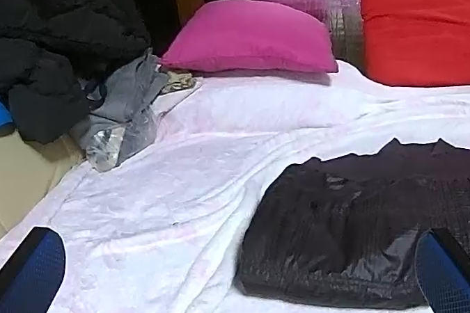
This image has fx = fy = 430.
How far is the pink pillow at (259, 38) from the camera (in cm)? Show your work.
True size ≈ 35.4 cm
Edge pixels: (177, 34), (330, 43)
Size in pixels = √((330 − 177)² + (43 − 34)²) = 153 px
Depth = focal length × true size / size in pixels = 430 × 35.4 / 153 = 99.5 cm
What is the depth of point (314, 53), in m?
0.918
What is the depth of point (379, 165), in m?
0.662
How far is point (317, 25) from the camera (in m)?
1.060
